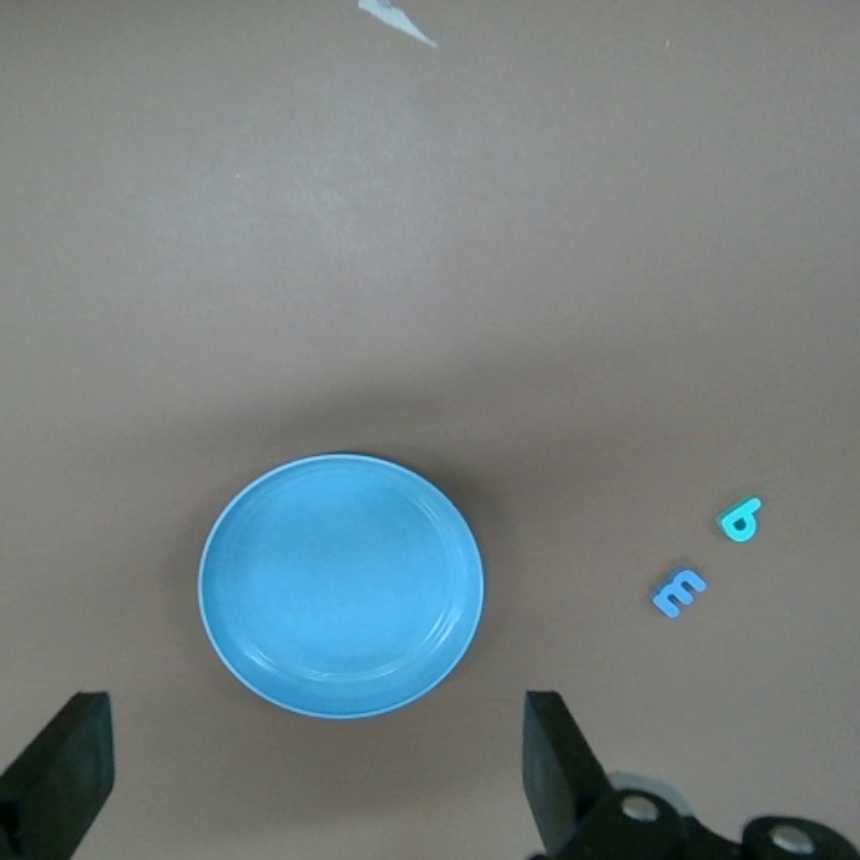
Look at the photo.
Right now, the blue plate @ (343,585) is 13.6 in from the gripper tips.
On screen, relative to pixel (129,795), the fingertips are higher.
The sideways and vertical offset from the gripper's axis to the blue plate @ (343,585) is 0.2 in left and 2.8 in down.
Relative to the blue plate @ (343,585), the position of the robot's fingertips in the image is lower.
